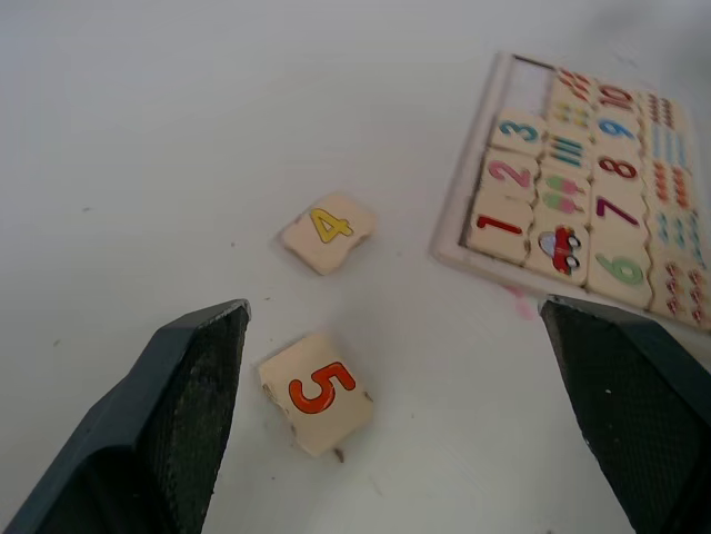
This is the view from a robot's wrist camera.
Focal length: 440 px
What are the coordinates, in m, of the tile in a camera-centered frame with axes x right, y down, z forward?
[-0.010, 0.044, 0.141]

